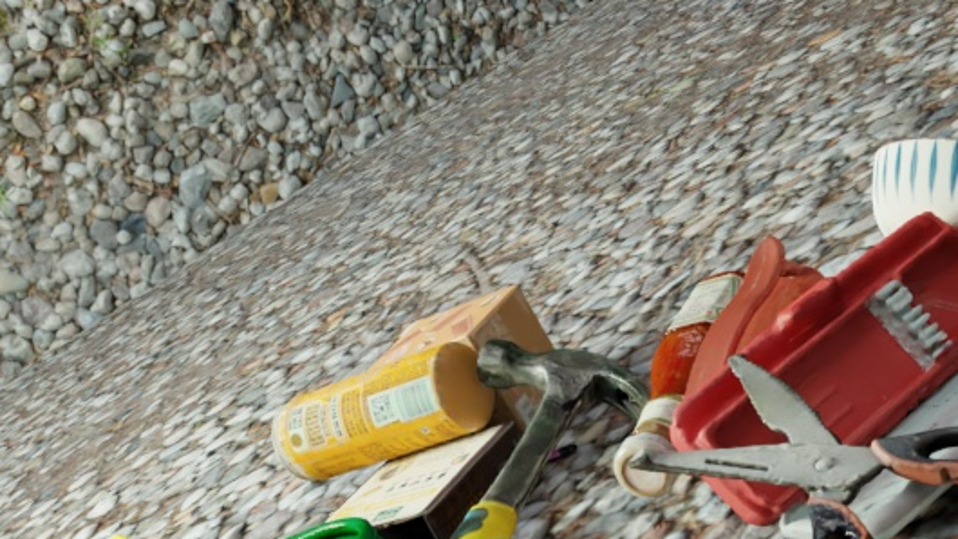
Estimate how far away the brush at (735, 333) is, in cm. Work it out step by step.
Edge pixels: (802, 263), (672, 443)
Physical size parallel to the image plane ≈ 11.8 cm
Size in the image = √((802 − 672)² + (443 − 263)²) = 222 px
Focal length ≈ 1660 px
Depth = focal length × physical size ÷ size in the image = 1660 × 11.8 ÷ 222 = 88.2 cm
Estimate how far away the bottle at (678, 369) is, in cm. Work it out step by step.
Edge pixels: (708, 276), (635, 495)
Physical size parallel to the image plane ≈ 13.2 cm
Size in the image = √((708 − 635)² + (495 − 276)²) = 231 px
Depth = focal length × physical size ÷ size in the image = 1660 × 13.2 ÷ 231 = 94.9 cm
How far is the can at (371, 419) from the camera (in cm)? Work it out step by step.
Edge pixels: (277, 449), (480, 379)
Physical size parallel to the image plane ≈ 13.6 cm
Size in the image = √((480 − 277)² + (449 − 379)²) = 215 px
Depth = focal length × physical size ÷ size in the image = 1660 × 13.6 ÷ 215 = 105.0 cm
